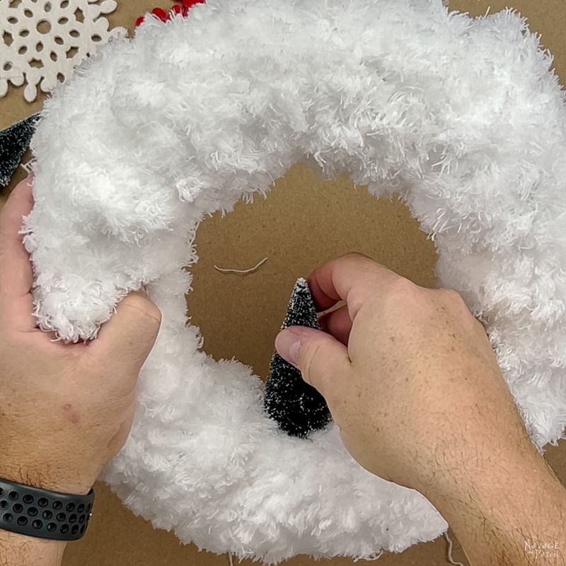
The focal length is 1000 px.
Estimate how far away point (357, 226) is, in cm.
72.1
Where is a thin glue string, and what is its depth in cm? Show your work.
Location: (241, 270)
Endpoints: (215, 269), (267, 260)
Apparent size = sqrt((267 - 215)^2 + (269 - 260)^2) = 53 px
Physical size ≈ 3.7 cm
Distance = focal length * physical size / apparent size = 1000 * 3.7 / 53 = 69.8 cm
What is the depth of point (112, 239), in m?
0.499
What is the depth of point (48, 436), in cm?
49.5
